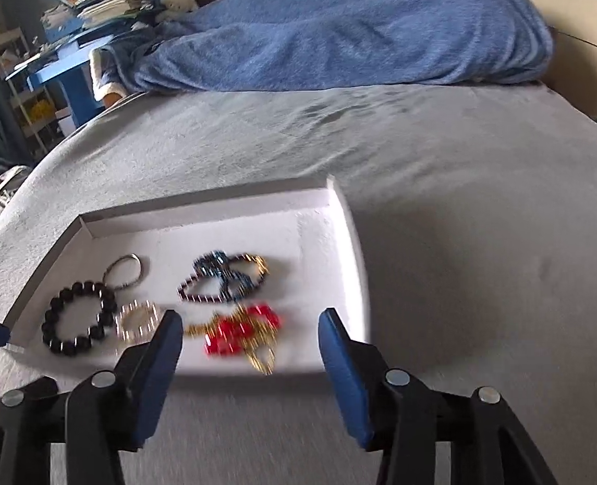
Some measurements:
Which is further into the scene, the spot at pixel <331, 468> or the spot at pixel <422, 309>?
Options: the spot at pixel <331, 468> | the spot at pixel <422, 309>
the spot at pixel <422, 309>
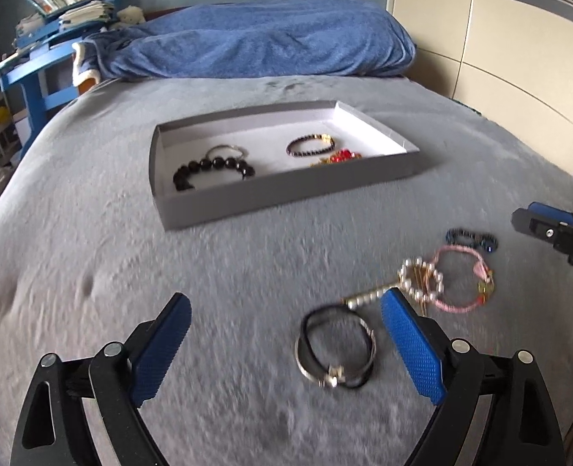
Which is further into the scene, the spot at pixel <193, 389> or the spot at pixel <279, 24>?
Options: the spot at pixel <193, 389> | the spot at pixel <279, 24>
the spot at pixel <279, 24>
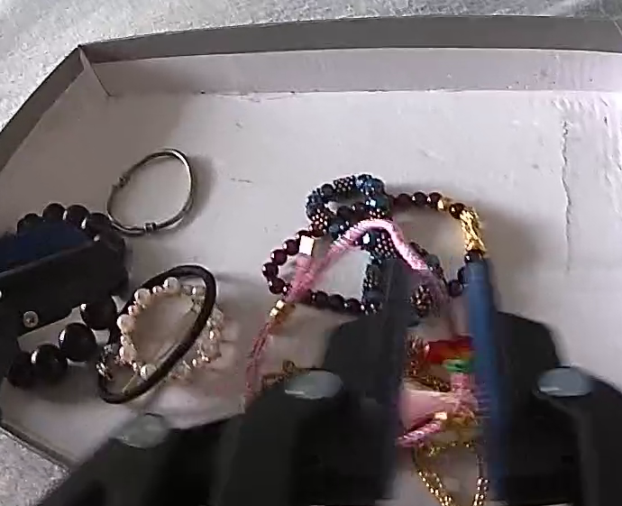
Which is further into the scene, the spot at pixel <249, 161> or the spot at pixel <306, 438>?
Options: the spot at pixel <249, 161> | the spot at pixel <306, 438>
the spot at pixel <249, 161>
